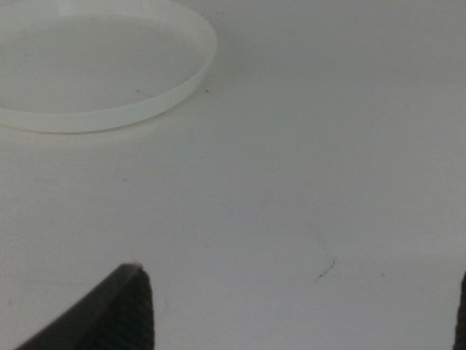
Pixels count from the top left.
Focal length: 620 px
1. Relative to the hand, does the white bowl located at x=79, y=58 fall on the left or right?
left
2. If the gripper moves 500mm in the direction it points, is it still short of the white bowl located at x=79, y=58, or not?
No
